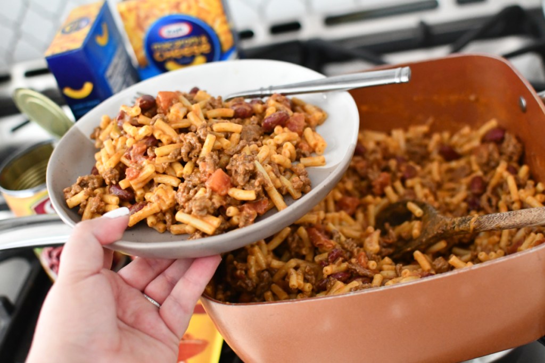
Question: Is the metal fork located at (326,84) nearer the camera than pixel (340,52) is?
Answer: Yep.

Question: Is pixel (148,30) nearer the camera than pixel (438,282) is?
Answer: Nope.

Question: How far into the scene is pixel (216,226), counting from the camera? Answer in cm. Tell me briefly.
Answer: 46.9 centimetres or so.

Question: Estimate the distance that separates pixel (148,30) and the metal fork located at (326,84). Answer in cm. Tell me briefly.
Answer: My estimate is 22.5 centimetres.

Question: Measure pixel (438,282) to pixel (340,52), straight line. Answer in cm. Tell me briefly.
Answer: Roughly 38.2 centimetres.

